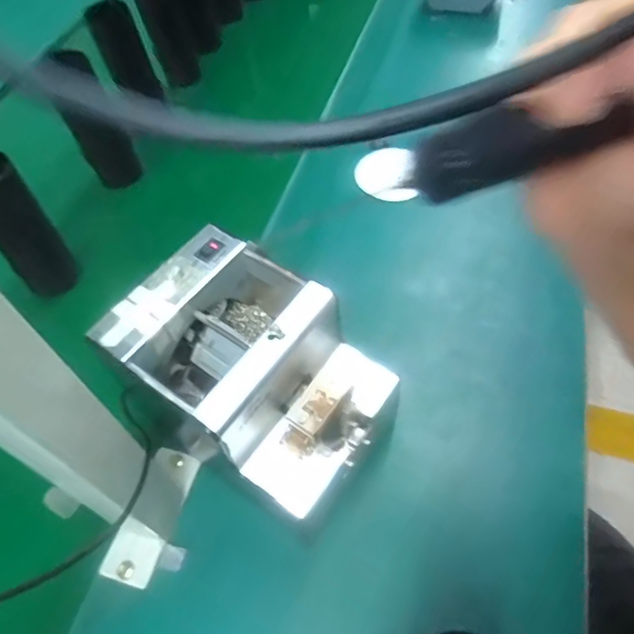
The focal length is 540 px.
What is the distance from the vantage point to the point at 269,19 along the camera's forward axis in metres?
1.01

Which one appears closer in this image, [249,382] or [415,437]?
[249,382]

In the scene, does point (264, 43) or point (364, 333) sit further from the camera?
point (264, 43)

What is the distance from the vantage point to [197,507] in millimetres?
448

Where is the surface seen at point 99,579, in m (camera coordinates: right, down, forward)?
(-0.160, 0.193, 0.428)

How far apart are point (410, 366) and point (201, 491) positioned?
0.21m

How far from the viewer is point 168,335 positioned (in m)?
0.39

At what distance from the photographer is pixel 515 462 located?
461 millimetres

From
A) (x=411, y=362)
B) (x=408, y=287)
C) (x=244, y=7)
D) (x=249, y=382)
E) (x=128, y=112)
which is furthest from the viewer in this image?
(x=244, y=7)

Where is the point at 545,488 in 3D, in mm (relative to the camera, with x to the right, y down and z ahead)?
(187, 139, 449)

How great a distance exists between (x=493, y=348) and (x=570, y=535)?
0.17m

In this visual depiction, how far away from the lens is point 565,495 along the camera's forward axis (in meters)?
0.45

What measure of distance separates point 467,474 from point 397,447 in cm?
6.0

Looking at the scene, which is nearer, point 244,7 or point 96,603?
point 96,603

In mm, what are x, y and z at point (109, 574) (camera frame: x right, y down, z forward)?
(-153, 189, 428)

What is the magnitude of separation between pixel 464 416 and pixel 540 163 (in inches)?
12.28

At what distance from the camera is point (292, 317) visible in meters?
0.37

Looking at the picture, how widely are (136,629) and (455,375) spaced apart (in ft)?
1.04

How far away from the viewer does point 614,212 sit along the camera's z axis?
192mm

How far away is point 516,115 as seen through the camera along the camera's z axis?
19.9 centimetres

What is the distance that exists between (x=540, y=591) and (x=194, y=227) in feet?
2.72

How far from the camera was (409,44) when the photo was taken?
2.891ft

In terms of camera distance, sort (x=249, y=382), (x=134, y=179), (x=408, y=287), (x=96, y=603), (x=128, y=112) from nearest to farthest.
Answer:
1. (x=128, y=112)
2. (x=249, y=382)
3. (x=96, y=603)
4. (x=408, y=287)
5. (x=134, y=179)
